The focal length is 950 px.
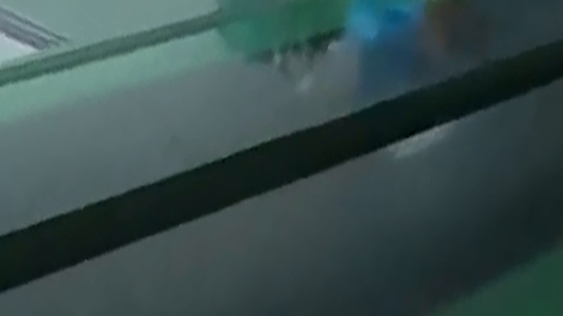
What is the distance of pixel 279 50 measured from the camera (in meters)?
1.289

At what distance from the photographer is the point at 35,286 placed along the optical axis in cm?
57.4

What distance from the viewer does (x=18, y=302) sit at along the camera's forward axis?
570 mm

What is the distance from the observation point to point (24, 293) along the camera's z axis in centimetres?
57.2

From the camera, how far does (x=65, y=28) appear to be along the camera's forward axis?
1566 mm

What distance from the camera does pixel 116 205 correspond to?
65.2 cm

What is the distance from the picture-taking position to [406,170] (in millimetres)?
712
